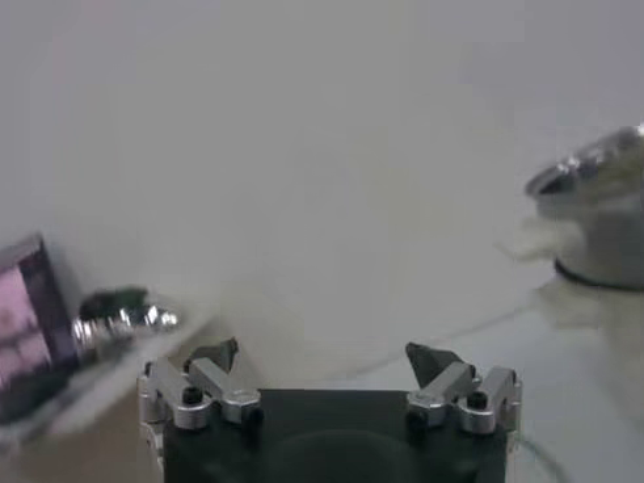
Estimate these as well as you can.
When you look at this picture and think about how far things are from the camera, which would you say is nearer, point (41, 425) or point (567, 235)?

Point (567, 235)

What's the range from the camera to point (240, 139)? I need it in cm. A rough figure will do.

Approximately 68cm

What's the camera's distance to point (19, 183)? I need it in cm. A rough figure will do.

Approximately 75cm

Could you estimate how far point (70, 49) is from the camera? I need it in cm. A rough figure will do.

Approximately 71cm

